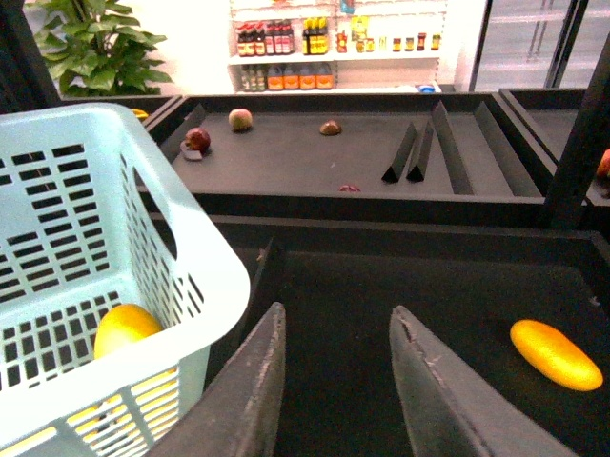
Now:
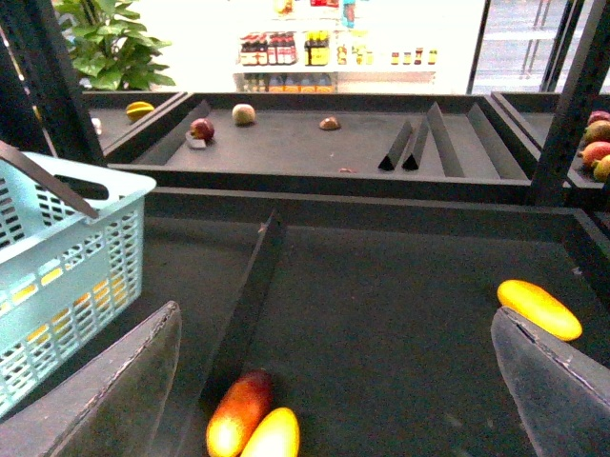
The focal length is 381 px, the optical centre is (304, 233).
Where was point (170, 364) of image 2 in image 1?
on the gripper
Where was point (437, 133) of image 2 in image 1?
[443, 137]
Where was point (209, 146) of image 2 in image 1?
[205, 157]
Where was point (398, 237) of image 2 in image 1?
[404, 263]
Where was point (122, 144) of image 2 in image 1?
hidden
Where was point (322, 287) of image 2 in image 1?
[325, 325]
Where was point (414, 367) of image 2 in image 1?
hidden
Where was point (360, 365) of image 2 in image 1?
[366, 419]
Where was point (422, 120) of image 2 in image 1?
[427, 122]
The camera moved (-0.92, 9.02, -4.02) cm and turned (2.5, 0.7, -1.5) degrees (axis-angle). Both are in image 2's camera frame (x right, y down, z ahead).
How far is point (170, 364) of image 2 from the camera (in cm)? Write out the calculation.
In image 1: it moves with the camera, so can't triangulate
Estimated depth ≈ 9.1 cm
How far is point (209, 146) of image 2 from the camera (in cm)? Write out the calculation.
In image 1: (205, 157)
Lens distortion: small
With the camera's turn undone = (205, 157) rotated by (-2.5, -0.7, 1.5) degrees = (203, 171)
Disparity in y = 171 - 146 = 25 px
Pixels from centre = 171 - 233 = -62 px
Depth = (focal length * move down - pixels from centre * move ahead) / disparity = (381 * 9.02 - (-62) * (-4.02)) / 25 = (3436.62 - 249.24) / 25 = 3187.38 / 25 = 127.5 cm
